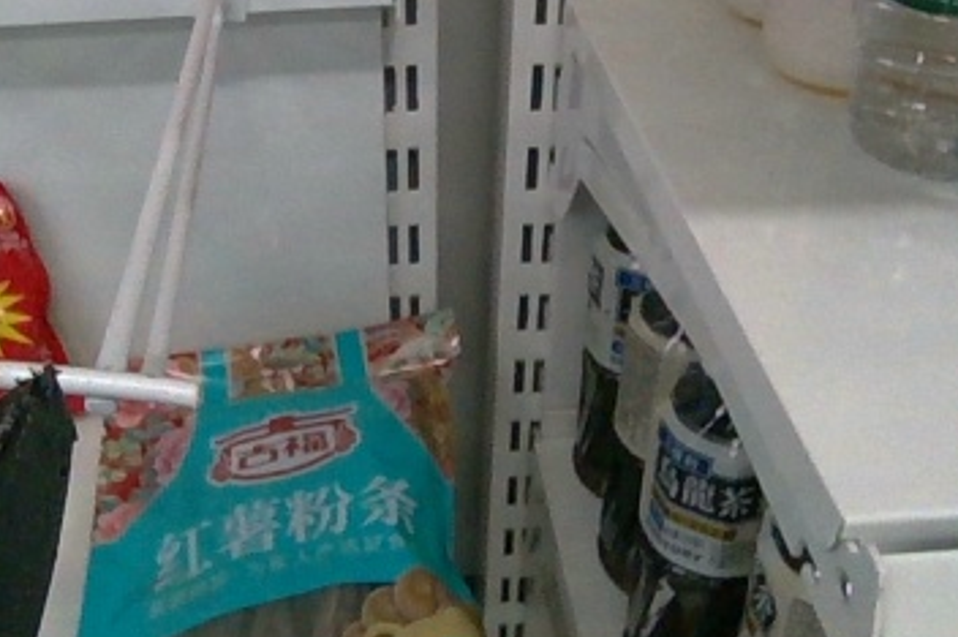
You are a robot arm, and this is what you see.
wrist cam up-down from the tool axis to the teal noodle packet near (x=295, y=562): down: 31.6 cm
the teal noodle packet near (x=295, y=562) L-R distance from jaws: left: 6.3 cm
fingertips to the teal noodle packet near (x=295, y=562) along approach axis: 24.9 cm
